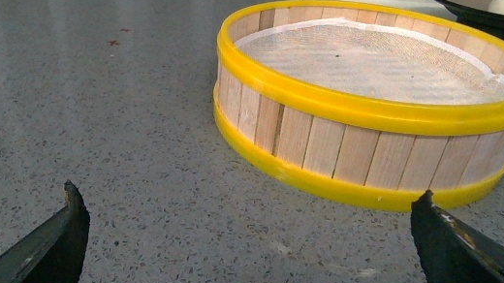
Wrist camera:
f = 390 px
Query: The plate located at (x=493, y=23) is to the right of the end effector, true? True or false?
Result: true
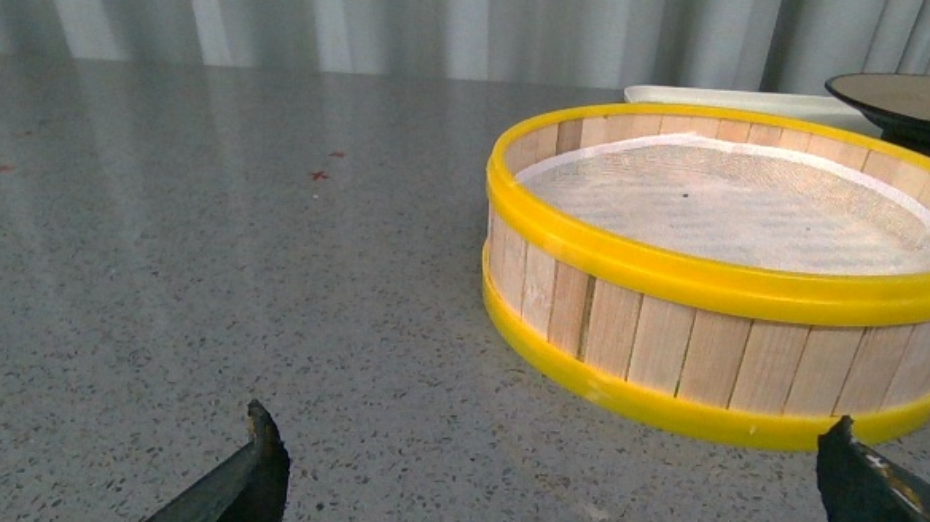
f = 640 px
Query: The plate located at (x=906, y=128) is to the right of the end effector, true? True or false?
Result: true
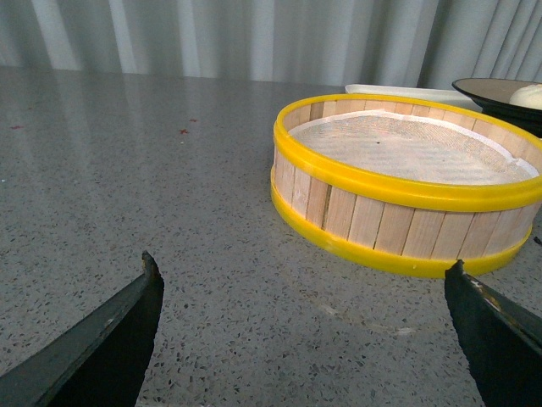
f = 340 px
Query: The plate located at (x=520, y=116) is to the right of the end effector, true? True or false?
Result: true
